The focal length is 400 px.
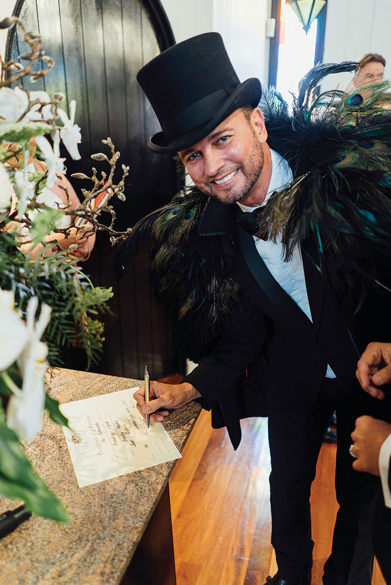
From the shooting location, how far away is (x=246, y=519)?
1.71 meters

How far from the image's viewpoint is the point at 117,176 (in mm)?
2281

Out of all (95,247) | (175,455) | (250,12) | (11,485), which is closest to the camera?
(11,485)

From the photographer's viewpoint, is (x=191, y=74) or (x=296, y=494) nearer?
(x=191, y=74)

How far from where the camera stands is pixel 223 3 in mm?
2221

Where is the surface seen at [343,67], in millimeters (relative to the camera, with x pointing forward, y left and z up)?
(1190, -441, 669)

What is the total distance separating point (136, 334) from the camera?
2577 millimetres

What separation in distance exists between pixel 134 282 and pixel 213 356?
1.33m

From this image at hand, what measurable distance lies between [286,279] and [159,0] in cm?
180

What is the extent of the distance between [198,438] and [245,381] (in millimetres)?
925

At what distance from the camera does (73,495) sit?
0.72 metres

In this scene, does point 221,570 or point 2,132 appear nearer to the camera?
point 2,132

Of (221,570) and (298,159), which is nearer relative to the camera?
(298,159)

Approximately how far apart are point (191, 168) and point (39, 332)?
0.98 meters

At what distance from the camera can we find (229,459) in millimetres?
2069

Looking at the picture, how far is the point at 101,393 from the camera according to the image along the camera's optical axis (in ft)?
3.40

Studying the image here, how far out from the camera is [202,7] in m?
2.05

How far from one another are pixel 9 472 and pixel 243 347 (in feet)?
3.24

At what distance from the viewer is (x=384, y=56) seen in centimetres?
330

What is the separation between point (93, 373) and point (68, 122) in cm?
76

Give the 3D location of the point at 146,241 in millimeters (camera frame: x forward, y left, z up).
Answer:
(1339, 164, 170)

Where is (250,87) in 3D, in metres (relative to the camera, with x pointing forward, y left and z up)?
(1.12, -0.15, 0.57)

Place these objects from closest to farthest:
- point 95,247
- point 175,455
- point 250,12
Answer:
point 175,455 → point 95,247 → point 250,12
